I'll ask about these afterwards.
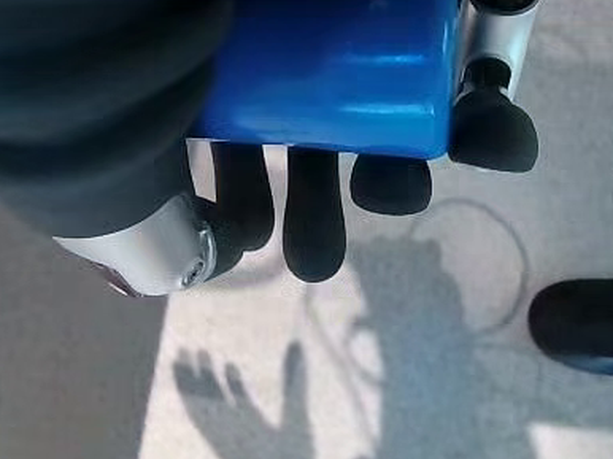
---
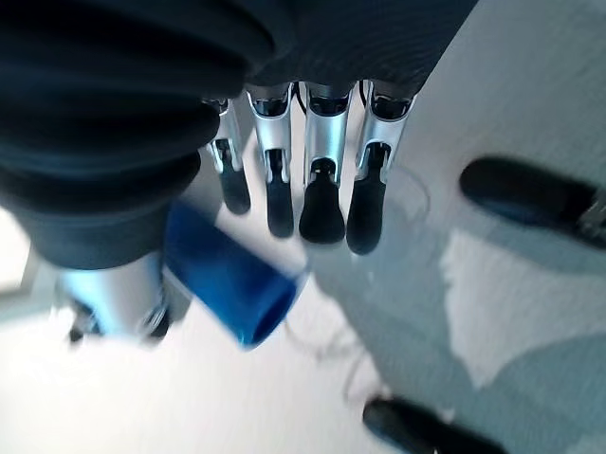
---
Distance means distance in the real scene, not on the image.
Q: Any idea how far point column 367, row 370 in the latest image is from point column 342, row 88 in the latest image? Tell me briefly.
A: The distance is about 56.2 centimetres.
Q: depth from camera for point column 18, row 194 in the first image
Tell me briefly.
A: 6.2 centimetres.
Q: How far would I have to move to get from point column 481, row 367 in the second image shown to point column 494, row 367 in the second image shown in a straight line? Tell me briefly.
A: About 1.9 centimetres.
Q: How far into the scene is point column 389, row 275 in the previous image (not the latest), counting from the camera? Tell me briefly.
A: The depth is 43.6 centimetres.
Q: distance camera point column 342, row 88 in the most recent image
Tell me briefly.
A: I'd say 10.1 centimetres.
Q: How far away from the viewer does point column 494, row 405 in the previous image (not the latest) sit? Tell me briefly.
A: Its depth is about 42.6 centimetres.
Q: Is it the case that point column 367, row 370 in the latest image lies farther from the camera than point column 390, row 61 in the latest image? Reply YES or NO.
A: YES.
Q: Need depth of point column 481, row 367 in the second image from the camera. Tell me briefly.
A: Its depth is about 49.9 centimetres.
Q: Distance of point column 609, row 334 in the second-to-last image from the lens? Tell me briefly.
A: Somewhere near 39.6 centimetres.
